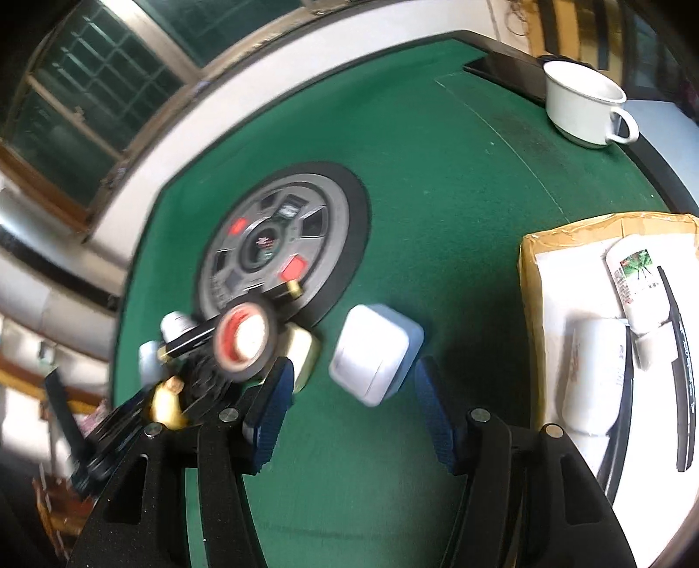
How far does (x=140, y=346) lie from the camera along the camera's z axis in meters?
0.312

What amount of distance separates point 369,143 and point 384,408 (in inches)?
10.11

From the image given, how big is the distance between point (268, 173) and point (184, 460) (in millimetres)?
337

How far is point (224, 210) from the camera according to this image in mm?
330

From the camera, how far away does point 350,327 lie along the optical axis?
5.63 inches

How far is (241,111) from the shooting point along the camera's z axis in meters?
0.923

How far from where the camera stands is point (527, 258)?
12.0cm

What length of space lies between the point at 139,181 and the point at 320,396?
1.570 m

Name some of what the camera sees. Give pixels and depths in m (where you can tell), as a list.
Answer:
- white square box (375,353): 0.134 m
- white mug (580,105)
- brown tray (531,271): 0.116 m
- black tape roll (242,339): 0.171 m

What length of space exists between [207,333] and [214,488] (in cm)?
17.3

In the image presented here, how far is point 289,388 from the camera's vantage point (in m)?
0.109

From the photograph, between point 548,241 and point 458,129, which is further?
point 458,129

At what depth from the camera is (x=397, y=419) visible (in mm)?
148

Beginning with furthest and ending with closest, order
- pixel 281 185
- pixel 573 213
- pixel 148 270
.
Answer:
pixel 148 270, pixel 281 185, pixel 573 213

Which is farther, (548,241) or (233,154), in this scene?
(233,154)

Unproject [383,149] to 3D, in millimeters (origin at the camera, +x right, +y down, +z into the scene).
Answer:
(34, -150, 245)

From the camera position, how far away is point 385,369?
131mm

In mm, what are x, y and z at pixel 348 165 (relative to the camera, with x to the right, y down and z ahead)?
(-2, -134, 255)
